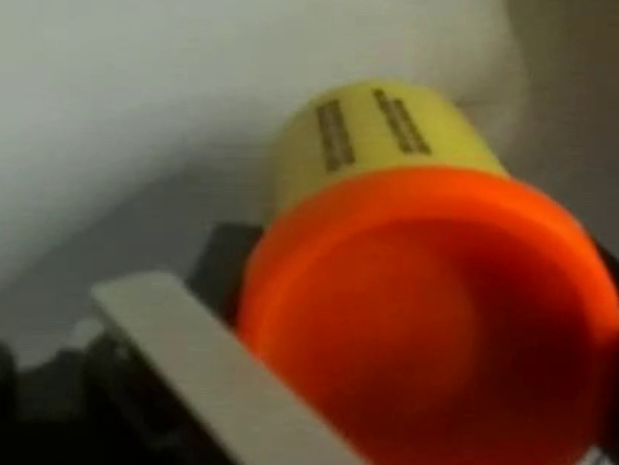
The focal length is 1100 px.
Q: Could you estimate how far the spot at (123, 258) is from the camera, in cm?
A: 20.6cm
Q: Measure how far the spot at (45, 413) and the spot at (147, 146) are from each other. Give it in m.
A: 0.091m
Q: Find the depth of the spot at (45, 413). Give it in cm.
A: 11.1cm
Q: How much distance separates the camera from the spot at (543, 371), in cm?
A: 13.2cm
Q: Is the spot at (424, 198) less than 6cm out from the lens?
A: no
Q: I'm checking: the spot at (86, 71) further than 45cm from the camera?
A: no
